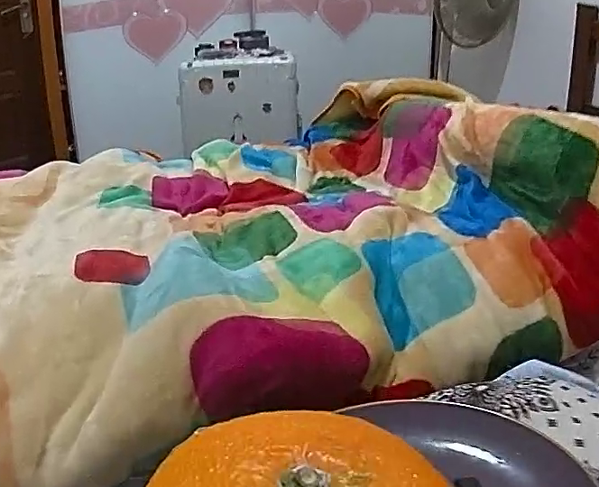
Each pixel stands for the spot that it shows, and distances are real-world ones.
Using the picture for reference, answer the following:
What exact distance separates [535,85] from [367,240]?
1.483 m

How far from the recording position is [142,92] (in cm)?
189.8

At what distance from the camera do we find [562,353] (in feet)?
1.817

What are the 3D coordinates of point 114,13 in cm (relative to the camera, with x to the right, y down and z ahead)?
(-63.8, -83.4, 176.5)

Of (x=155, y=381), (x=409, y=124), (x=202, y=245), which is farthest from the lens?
(x=409, y=124)

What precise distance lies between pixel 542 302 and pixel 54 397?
48.9 centimetres

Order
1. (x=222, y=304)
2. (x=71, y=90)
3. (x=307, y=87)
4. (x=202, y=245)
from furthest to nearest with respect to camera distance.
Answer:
(x=307, y=87), (x=71, y=90), (x=202, y=245), (x=222, y=304)

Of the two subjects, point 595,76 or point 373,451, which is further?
point 595,76

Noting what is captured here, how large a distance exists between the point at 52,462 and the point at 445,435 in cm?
29.9

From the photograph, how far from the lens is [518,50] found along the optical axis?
1802mm

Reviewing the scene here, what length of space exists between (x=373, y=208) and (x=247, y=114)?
1086 mm

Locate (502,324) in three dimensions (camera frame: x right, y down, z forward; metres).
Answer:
(0.205, 0.077, 0.532)

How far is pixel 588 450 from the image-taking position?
0.911 ft

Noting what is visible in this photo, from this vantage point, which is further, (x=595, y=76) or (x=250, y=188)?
(x=595, y=76)

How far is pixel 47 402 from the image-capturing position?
0.412 meters

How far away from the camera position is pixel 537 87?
175.2 centimetres

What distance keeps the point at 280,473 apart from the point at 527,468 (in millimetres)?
235

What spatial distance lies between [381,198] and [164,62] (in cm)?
142.6

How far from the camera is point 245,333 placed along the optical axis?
0.428 metres

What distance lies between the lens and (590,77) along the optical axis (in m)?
1.491

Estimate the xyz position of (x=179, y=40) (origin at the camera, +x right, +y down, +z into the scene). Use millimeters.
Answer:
(-424, -744, 1876)

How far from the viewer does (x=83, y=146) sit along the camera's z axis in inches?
74.44
